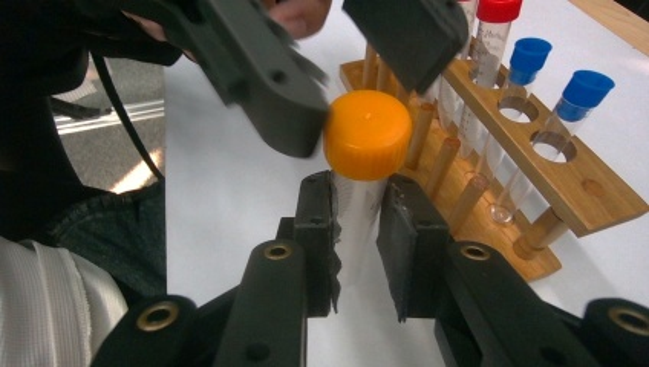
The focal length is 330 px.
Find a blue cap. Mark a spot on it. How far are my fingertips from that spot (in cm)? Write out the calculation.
Where the fingertips would meet: at (350, 202), depth ~ 11.2 cm
Blue cap: at (533, 49), depth ~ 16.2 cm
Forward = object depth - fingertip depth = 16.2 - 11.2 = 5.0 cm
Right of the fingertips ~ 9.4 cm
Down from the fingertips ~ -7.2 cm
Total distance = sqrt(forward**2 + right**2 + down**2) = sqrt(5.0**2 + 9.4**2 + (-7.2)**2) = 12.9 cm
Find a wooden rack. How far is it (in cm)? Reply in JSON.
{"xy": [591, 198], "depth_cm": 15.4}
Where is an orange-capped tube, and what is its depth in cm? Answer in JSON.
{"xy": [368, 127], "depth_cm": 6.5}
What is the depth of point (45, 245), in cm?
28.4
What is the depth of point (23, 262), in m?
0.253
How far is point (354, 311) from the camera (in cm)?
20.9
